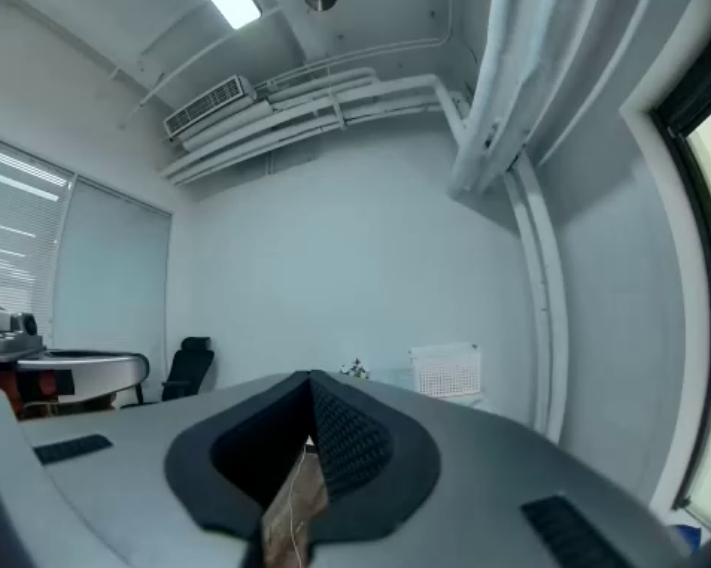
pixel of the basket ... (444,371)
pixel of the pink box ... Can't see any pink box.
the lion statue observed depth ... No lion statue visible.
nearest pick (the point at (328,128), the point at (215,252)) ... The point at (328,128).
